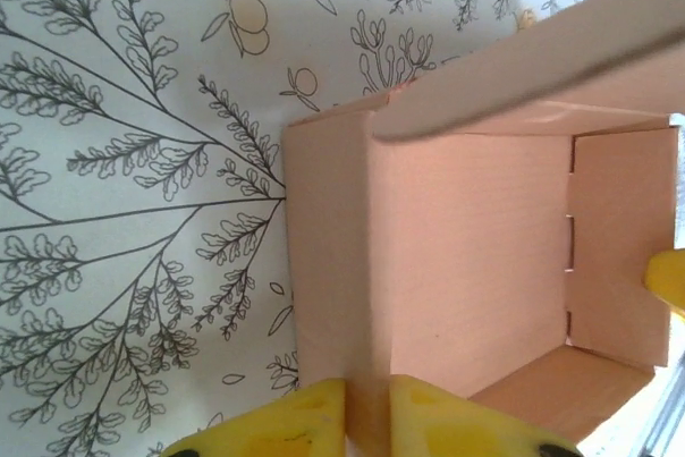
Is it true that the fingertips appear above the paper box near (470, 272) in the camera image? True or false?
False

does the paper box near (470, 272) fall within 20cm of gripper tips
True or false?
True

